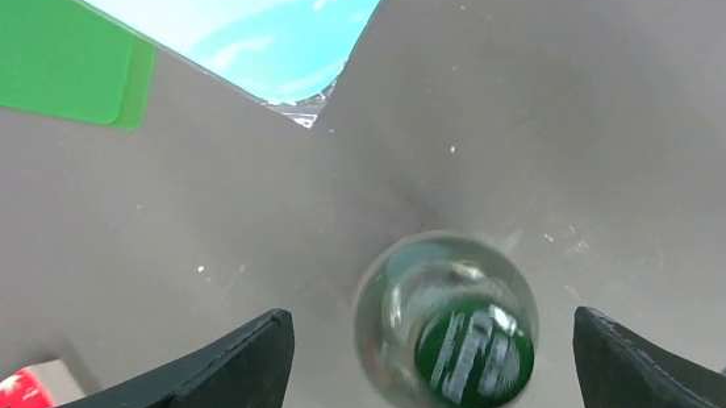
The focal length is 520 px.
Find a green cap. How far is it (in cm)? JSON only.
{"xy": [475, 352], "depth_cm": 11.2}
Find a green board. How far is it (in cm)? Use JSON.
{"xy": [71, 63], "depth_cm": 26.6}
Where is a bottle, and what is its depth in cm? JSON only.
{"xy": [445, 312], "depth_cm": 11.3}
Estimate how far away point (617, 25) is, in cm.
29.4
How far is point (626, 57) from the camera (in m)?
0.29
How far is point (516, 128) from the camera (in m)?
0.29
